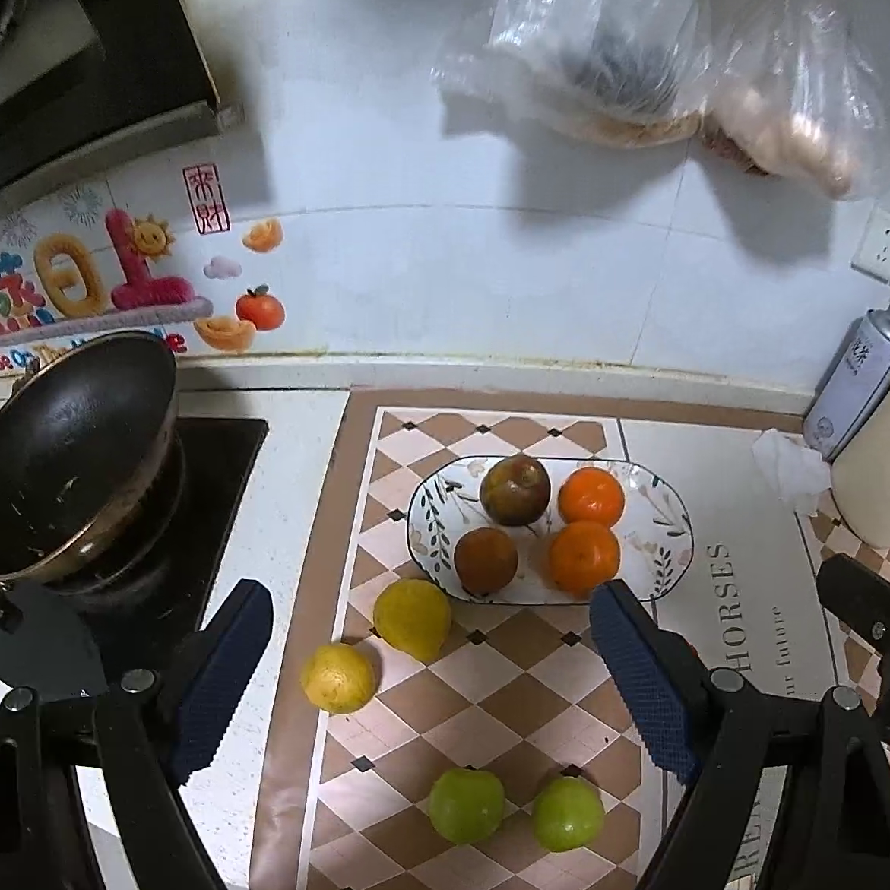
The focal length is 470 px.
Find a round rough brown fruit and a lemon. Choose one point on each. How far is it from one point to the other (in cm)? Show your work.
Round rough brown fruit: pixel (486, 558), depth ≈ 36.1 cm
Lemon: pixel (410, 609), depth ≈ 33.9 cm
Gap in the image plane ≈ 6.9 cm
Depth gap = 36.1 − 33.9 = 2.2 cm
Straight-line distance = √(gap in the image plane² + depth gap²) = √(6.9² + 2.2²) = 7.2 cm
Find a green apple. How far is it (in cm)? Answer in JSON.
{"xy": [465, 798], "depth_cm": 25.4}
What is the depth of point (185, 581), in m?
0.402
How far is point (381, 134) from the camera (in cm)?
33.8
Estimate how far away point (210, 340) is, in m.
0.538
